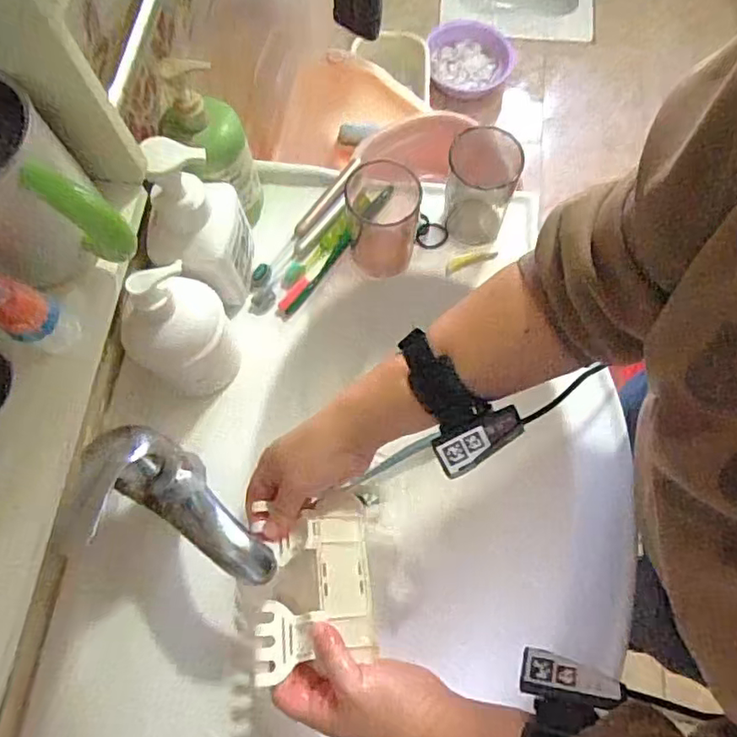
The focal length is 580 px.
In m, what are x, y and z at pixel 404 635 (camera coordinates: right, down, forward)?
(0.035, 0.255, 0.557)

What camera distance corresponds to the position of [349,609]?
1.478ft

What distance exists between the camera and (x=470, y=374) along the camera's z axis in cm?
40.8

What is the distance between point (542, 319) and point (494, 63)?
1477mm

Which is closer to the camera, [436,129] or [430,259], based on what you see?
[430,259]

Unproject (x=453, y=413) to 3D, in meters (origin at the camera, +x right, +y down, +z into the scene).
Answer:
(0.063, 0.033, 0.429)

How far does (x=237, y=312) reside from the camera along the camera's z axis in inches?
22.30

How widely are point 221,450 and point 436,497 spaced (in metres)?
0.23

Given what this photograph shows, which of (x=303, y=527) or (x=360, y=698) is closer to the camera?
(x=360, y=698)

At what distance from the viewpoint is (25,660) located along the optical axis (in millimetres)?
428

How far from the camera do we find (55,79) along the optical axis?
0.28 m

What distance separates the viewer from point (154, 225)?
47.3cm

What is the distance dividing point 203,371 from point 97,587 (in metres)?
0.19

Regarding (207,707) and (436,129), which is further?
(436,129)

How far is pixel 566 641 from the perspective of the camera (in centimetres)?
52.9

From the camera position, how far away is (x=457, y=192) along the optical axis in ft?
1.91

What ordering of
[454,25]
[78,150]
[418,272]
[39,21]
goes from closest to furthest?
[39,21]
[78,150]
[418,272]
[454,25]

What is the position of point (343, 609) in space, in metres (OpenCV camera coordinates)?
(-0.019, 0.185, 0.449)

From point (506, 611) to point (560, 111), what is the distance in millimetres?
1508

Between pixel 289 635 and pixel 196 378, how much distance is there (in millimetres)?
220

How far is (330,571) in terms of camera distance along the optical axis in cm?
45.7

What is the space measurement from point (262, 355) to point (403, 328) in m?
0.15

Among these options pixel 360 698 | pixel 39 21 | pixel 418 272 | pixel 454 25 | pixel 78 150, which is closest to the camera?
pixel 39 21
